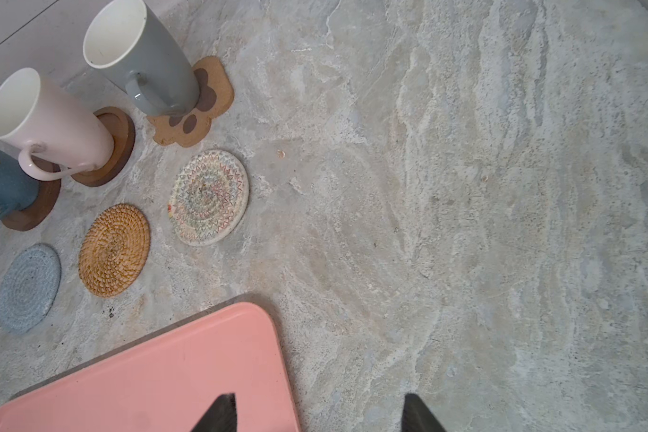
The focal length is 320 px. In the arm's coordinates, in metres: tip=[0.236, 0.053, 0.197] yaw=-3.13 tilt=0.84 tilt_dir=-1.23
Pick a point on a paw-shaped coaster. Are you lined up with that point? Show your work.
Paw-shaped coaster: pixel (189, 128)
Spot straight below the gripper: (385, 368)
Gap right in the image ≈ -0.217 m
Gap up in the image ≈ 0.259 m
Image right, in the arm's axes = (cos(yaw), sin(yaw)) = (cos(-3.13), sin(-3.13)) = (-1.000, -0.012)
Image up, in the arm's axes = (-sin(yaw), cos(yaw)) = (0.012, -1.000)
Move = gap right × image right + gap up × image up = -0.217 × (-1.000, -0.012) + 0.259 × (0.012, -1.000) = (0.220, -0.256) m
Target = tip + move = (0.236, 0.053) + (0.220, -0.256) = (0.456, -0.203) m
Distance to move = √(0.220² + (-0.256)²) = 0.338 m
Lined up (within 0.02 m)? 0.338 ≥ 0.02, so no
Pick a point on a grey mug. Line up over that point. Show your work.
Grey mug: pixel (141, 59)
Spot straight below the gripper: (385, 368)
Gap right in the image ≈ -0.201 m
Gap up in the image ≈ 0.269 m
Image right, in the arm's axes = (cos(yaw), sin(yaw)) = (cos(-3.13), sin(-3.13)) = (-1.000, -0.012)
Image up, in the arm's axes = (-sin(yaw), cos(yaw)) = (0.012, -1.000)
Move = gap right × image right + gap up × image up = -0.201 × (-1.000, -0.012) + 0.269 × (0.012, -1.000) = (0.204, -0.267) m
Target = tip + move = (0.236, 0.053) + (0.204, -0.267) = (0.440, -0.214) m
Distance to move = √(0.204² + (-0.267)²) = 0.336 m
Lined up before moving (within 0.02 m)? 0.336 ≥ 0.02, so no
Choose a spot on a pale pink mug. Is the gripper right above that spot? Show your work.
Pale pink mug: pixel (49, 123)
Spot straight below the gripper: (385, 368)
Gap right in the image ≈ -0.324 m
Gap up in the image ≈ 0.235 m
Image right, in the arm's axes = (cos(yaw), sin(yaw)) = (cos(-3.13), sin(-3.13)) = (-1.000, -0.012)
Image up, in the arm's axes = (-sin(yaw), cos(yaw)) = (0.012, -1.000)
Move = gap right × image right + gap up × image up = -0.324 × (-1.000, -0.012) + 0.235 × (0.012, -1.000) = (0.327, -0.231) m
Target = tip + move = (0.236, 0.053) + (0.327, -0.231) = (0.563, -0.178) m
Distance to move = √(0.327² + (-0.231)²) = 0.400 m
Lined up (within 0.02 m)? 0.400 ≥ 0.02, so no
